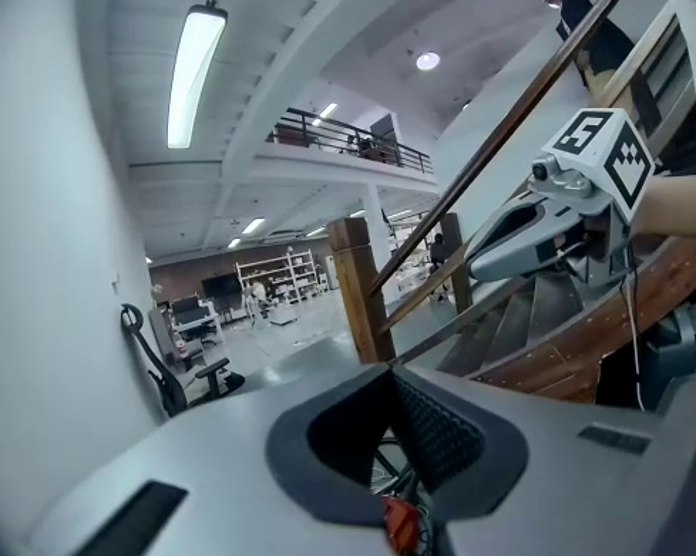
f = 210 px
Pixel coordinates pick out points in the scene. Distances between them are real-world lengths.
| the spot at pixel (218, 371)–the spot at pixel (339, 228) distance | 4.5ft |
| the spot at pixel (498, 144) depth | 1.6ft |
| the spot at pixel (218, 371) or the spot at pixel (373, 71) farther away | the spot at pixel (373, 71) |
